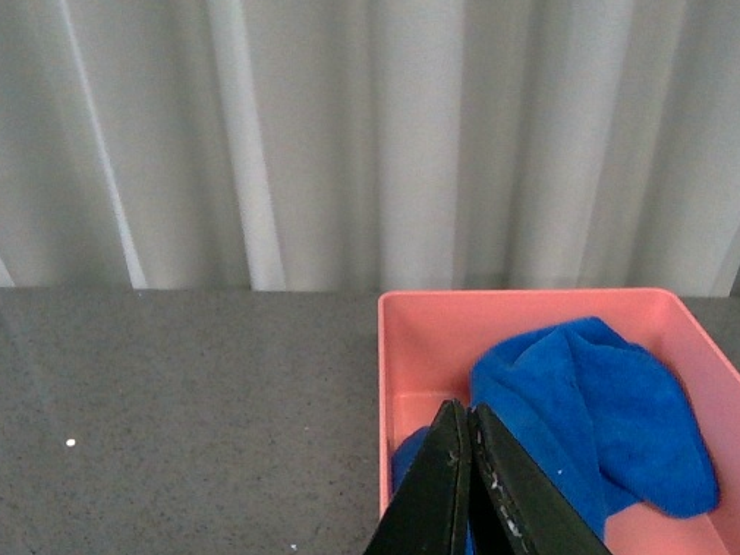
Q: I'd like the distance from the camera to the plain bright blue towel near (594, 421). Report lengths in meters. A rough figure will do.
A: It's 0.42 m away.
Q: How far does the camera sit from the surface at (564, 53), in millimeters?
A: 532 mm from the camera.
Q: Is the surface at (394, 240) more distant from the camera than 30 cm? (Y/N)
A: Y
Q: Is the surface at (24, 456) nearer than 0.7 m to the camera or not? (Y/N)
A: Y
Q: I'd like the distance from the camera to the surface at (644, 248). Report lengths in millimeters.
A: The camera is 672 mm from the surface at (644, 248).
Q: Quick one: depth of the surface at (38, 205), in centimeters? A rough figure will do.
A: Maybe 66 cm.
